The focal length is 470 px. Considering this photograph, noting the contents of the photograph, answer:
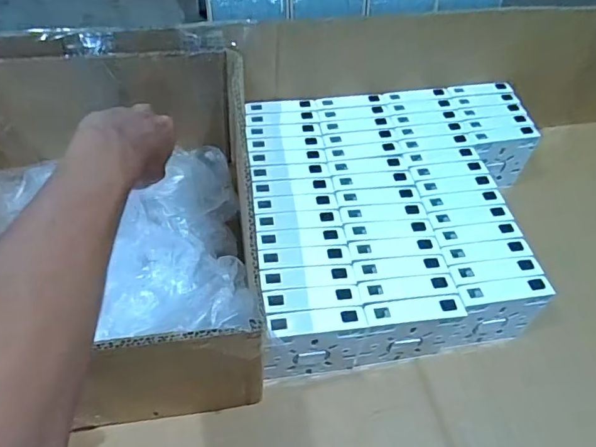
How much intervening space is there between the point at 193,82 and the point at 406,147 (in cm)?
25.0

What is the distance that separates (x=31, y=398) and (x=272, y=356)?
228 millimetres

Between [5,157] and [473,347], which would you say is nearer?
[473,347]

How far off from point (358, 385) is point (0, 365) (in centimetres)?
31.5

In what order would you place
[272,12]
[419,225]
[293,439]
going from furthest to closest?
1. [272,12]
2. [419,225]
3. [293,439]

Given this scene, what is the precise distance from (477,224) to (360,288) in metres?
0.144

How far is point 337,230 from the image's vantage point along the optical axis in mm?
439

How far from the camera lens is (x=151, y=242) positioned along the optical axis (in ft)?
1.505

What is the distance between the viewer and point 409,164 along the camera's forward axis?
0.502m

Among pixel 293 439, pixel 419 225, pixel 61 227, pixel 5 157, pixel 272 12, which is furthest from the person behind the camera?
pixel 272 12

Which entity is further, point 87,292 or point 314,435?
point 314,435

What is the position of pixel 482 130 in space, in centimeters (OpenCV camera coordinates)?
(21.4, -10.8, 54.6)

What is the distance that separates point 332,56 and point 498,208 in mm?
264

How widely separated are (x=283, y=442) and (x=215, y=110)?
35.8 cm

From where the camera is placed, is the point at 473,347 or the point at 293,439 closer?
the point at 293,439

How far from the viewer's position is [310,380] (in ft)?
1.415

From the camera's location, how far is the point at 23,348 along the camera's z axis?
0.644 feet

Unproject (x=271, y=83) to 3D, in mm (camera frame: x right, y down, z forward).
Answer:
(-31, -162, 540)

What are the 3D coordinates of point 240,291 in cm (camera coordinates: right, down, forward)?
(-4.4, 5.3, 35.9)

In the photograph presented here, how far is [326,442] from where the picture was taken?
39.7cm

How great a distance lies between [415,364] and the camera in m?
0.453

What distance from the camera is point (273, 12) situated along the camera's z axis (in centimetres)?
201.7

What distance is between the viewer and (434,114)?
0.560 metres
